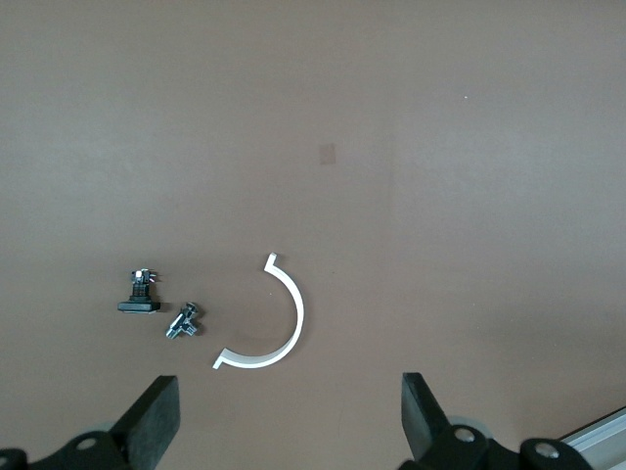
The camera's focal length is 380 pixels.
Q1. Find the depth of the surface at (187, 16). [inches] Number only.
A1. 21.1

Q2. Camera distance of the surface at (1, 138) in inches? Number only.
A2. 22.0

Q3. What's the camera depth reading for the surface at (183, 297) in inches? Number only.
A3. 22.7

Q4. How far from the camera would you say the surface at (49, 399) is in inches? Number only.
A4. 23.5

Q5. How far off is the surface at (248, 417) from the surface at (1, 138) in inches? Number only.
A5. 22.1

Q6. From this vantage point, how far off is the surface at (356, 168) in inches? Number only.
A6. 21.7

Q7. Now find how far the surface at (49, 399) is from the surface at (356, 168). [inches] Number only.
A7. 23.7

